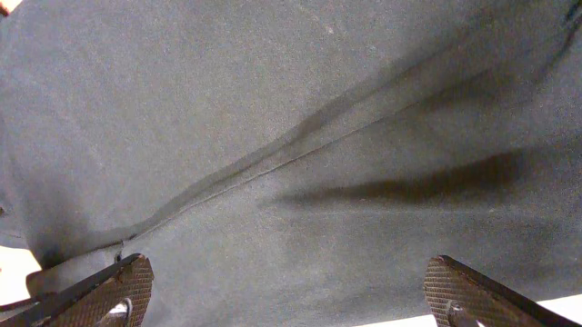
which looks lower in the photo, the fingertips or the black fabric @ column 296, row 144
the fingertips
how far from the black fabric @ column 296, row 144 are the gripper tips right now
102 mm
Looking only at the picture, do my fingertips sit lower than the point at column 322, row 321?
no
